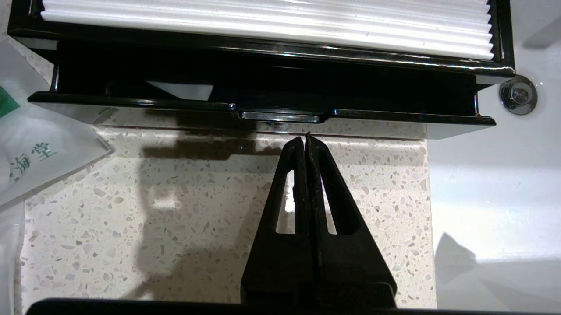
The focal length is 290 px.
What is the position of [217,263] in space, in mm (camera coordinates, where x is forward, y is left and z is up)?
(168, 37, -61)

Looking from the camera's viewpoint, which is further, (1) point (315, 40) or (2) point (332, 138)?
(2) point (332, 138)

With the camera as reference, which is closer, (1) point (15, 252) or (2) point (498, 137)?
(1) point (15, 252)

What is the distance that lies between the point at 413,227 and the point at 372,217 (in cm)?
2.9

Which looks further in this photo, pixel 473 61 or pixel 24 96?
pixel 24 96

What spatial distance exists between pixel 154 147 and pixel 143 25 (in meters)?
0.08

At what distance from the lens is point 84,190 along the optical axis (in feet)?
0.54

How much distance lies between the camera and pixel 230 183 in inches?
6.91

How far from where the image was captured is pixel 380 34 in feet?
0.42

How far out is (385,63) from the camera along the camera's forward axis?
0.412ft

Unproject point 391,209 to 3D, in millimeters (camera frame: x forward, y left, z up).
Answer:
(186, -73, -32)

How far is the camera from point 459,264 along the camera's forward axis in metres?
0.32

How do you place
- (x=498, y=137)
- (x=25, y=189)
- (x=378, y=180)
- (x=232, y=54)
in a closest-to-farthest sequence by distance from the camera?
(x=232, y=54)
(x=25, y=189)
(x=378, y=180)
(x=498, y=137)

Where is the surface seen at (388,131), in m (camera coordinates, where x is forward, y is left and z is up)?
(0.163, -0.062, 0.017)

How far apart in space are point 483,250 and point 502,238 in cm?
3.2

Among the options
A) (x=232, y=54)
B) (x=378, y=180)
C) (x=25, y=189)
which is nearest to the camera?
(x=232, y=54)

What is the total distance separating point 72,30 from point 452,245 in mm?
384

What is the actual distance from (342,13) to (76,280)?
0.20 m

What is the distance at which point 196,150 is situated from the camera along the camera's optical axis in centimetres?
17.5

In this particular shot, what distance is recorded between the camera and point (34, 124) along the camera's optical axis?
5.82 inches

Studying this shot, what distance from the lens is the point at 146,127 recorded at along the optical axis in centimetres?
17.2

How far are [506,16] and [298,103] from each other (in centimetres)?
11.1

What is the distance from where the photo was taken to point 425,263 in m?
0.18
